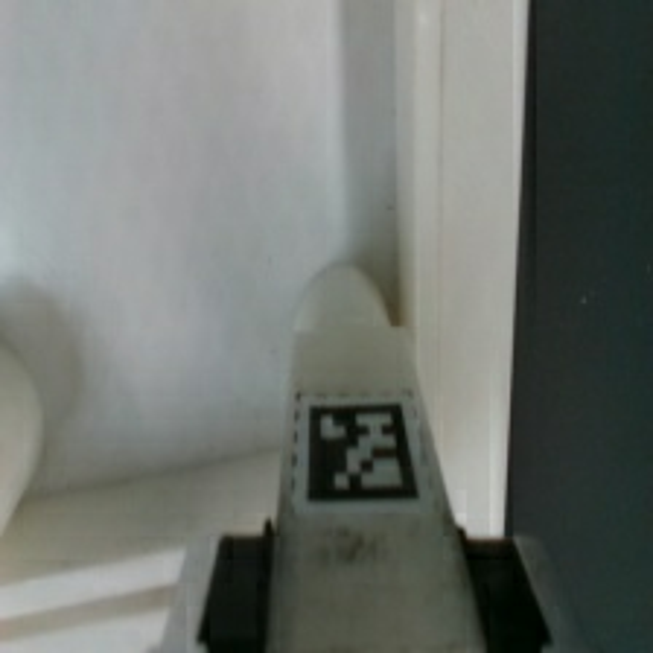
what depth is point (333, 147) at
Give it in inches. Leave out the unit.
5.2
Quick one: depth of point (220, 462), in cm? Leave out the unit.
15.1
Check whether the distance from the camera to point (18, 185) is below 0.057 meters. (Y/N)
N
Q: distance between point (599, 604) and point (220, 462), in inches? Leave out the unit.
6.0
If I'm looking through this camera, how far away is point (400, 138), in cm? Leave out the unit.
12.6
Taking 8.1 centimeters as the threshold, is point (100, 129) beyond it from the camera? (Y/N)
Y
